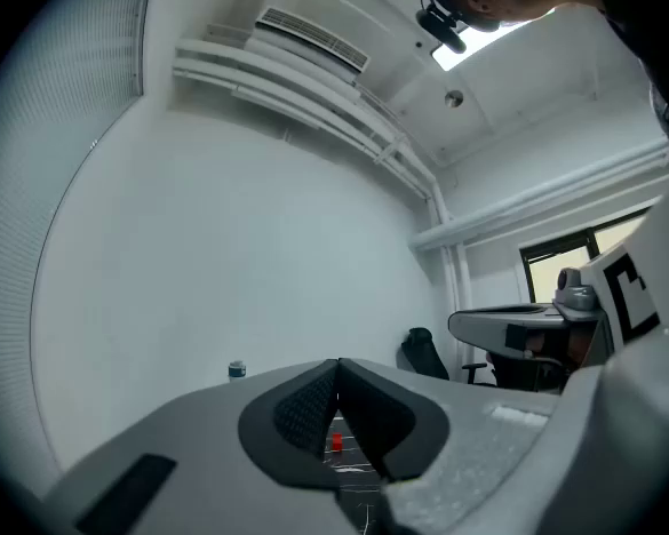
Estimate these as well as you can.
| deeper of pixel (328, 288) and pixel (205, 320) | Pixel (328, 288). |
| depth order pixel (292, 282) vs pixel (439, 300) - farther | Pixel (439, 300). |
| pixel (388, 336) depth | 148.0 cm. |
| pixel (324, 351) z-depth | 109.5 cm. |
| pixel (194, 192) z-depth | 83.3 cm. |
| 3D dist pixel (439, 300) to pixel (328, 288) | 170.6 cm. |
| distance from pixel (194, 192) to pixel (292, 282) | 83.1 cm. |
